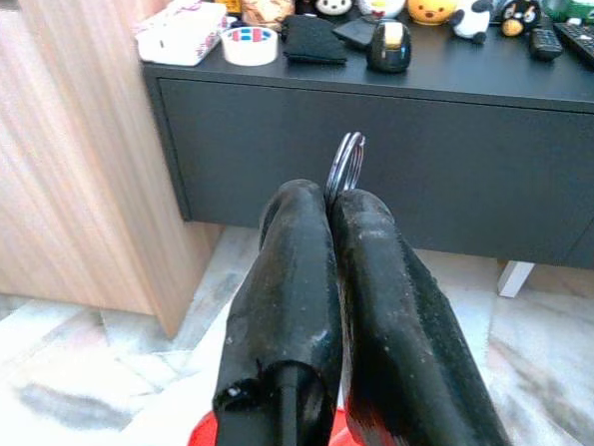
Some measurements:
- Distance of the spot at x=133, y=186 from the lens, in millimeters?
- About 672 millimeters from the camera.
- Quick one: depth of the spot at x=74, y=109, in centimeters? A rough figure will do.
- The depth is 52 centimeters.
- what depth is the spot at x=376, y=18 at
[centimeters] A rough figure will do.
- I'd say 79 centimeters.
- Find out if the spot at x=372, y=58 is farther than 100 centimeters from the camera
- no
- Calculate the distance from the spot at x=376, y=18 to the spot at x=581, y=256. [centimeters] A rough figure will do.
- The distance is about 62 centimeters.
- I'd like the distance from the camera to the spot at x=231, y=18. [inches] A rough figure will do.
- Around 31 inches.
